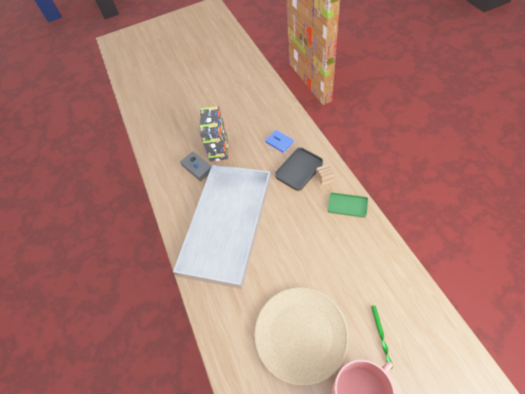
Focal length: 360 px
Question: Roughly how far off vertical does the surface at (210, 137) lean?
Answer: 0°.

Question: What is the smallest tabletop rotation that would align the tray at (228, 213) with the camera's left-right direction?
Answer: 77°.

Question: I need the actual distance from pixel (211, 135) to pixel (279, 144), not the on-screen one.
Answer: 19.9 cm.

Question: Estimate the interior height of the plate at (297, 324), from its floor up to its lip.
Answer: 1.2 cm.

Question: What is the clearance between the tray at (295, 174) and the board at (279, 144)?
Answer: 2.8 cm.

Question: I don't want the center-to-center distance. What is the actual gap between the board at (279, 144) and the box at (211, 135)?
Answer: 11.0 cm.

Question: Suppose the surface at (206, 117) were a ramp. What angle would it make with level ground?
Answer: 0°.

